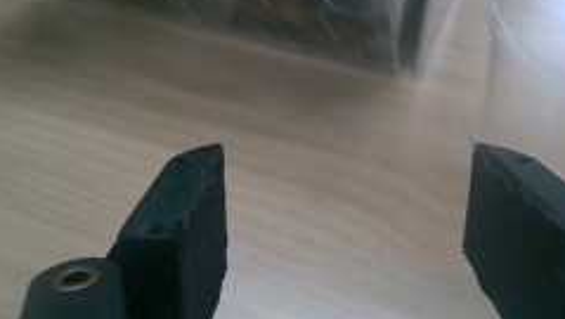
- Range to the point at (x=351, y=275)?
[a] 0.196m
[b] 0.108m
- a
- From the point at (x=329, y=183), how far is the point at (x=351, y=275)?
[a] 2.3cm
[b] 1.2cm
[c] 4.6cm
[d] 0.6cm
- c
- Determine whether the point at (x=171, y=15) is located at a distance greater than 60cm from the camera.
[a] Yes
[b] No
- b
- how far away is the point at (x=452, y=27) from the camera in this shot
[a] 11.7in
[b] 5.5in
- a
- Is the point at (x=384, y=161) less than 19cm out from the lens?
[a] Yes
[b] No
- b
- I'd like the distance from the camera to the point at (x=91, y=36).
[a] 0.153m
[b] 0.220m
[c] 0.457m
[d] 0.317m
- d
